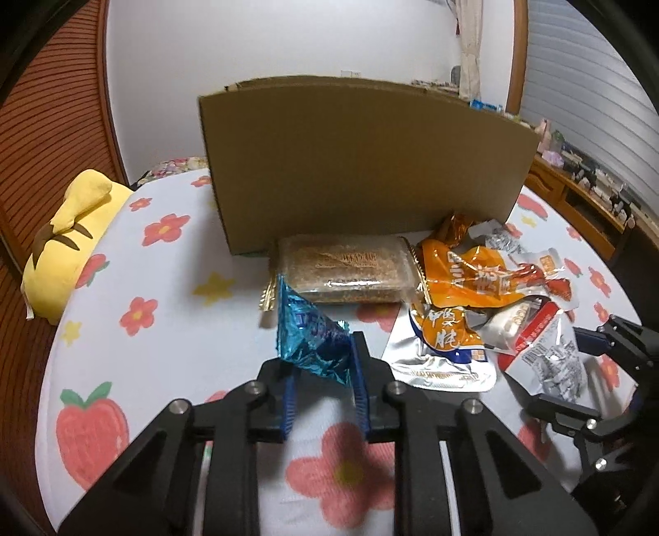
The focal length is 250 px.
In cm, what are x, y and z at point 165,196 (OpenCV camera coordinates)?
(-21.0, -10.0, 26.9)

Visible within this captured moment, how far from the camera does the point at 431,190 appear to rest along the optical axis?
0.621 ft

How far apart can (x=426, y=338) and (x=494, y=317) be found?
55 millimetres

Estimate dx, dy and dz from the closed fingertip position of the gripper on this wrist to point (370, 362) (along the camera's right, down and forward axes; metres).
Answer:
(0.017, 0.000, -0.037)

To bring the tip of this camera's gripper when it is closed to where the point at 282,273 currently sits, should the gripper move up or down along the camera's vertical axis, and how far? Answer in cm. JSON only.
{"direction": "up", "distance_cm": 3.5}

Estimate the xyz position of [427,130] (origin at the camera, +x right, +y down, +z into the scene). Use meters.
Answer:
(0.069, -0.100, 0.146)

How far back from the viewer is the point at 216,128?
11.7 centimetres

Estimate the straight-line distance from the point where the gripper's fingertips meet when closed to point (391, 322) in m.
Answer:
0.048

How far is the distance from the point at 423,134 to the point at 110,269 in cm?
29.0

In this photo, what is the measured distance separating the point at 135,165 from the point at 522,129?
2.379 meters

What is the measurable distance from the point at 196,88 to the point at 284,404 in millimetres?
2109

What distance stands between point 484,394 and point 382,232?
15.1 centimetres

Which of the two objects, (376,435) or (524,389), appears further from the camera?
(524,389)

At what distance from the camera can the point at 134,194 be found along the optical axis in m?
0.280

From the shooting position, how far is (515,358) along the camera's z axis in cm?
12.3

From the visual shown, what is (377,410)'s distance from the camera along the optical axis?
0.071 meters

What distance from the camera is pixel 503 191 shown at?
0.208 m

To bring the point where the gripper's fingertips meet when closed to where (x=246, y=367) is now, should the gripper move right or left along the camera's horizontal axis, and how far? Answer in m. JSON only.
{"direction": "left", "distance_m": 0.045}

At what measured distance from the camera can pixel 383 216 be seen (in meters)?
0.199

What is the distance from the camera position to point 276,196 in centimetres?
16.3

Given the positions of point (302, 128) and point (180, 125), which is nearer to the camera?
point (302, 128)

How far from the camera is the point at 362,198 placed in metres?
0.181

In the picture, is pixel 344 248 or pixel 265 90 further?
pixel 344 248

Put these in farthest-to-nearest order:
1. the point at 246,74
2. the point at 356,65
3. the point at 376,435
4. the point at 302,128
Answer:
the point at 356,65 → the point at 246,74 → the point at 302,128 → the point at 376,435

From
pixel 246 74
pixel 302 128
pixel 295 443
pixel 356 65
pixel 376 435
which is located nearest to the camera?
pixel 376 435

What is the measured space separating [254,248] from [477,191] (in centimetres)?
20.7

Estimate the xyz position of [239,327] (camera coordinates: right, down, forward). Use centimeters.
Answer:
(-5.5, 3.3, 14.8)
